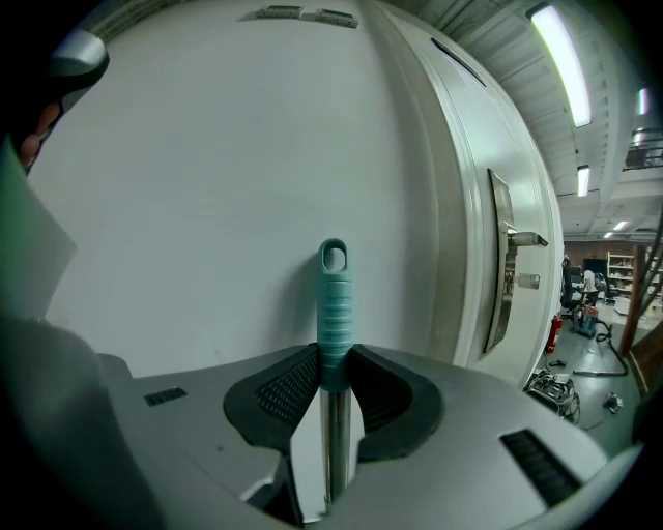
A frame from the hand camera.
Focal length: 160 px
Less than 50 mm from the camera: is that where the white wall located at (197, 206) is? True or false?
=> False
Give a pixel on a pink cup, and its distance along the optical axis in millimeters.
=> No pink cup visible
